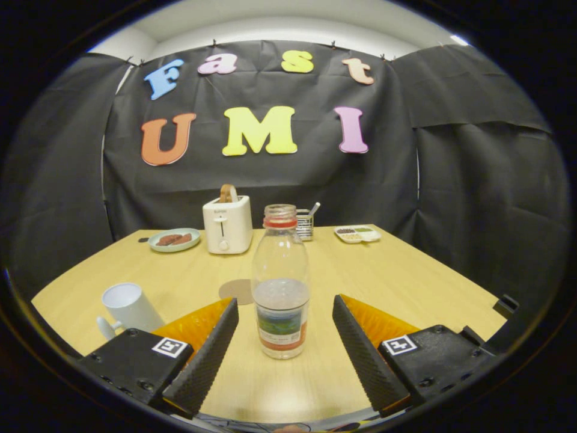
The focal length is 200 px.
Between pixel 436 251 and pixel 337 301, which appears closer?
pixel 337 301

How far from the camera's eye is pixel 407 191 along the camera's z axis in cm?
91.9

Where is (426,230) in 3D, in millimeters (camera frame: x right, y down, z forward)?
(763, 76, 896)

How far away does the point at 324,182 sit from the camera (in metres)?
0.87

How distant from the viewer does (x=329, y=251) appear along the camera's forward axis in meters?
0.56

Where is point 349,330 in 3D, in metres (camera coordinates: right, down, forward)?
(0.038, 0.080, 0.098)

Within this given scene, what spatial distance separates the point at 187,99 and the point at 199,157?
42.3 cm

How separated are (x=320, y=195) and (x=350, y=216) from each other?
0.19 meters

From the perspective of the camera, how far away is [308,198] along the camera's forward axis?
34.52 inches

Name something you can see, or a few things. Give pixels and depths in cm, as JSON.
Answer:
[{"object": "coaster", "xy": [237, 291], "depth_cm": 35.4}, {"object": "table", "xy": [404, 270], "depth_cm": 41.2}, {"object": "white cup", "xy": [129, 307], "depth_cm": 16.4}, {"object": "bottle", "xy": [281, 282], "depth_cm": 16.3}]

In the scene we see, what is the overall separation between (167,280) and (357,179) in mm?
879

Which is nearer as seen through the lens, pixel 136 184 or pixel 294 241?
pixel 294 241

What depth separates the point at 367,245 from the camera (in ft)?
1.92

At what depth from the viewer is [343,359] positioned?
0.599ft

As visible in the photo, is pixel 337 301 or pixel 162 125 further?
pixel 162 125

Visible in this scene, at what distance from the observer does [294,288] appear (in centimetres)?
16.6

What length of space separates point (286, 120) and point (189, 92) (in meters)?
0.59

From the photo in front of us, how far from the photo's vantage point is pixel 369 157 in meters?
0.88
